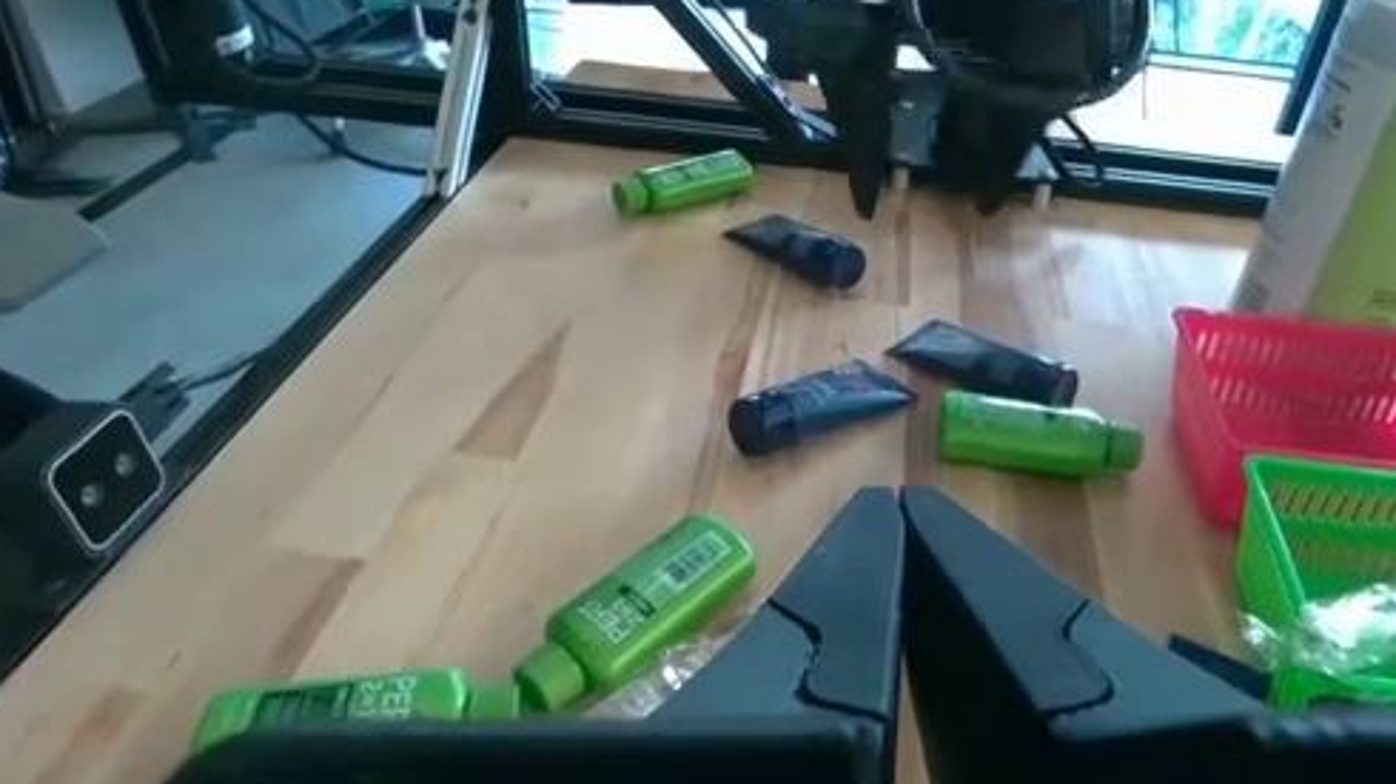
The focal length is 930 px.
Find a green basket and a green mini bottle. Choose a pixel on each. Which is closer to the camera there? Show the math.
Green basket: at (1351, 528), depth ≈ 39.4 cm
Green mini bottle: at (420, 691), depth ≈ 30.1 cm
Comparison: 30.1 < 39.4
Closer to the camera: green mini bottle
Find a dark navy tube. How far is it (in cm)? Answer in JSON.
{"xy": [850, 392], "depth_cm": 46.8}
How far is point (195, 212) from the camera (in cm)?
210.1
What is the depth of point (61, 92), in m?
2.359
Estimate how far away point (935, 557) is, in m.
0.084
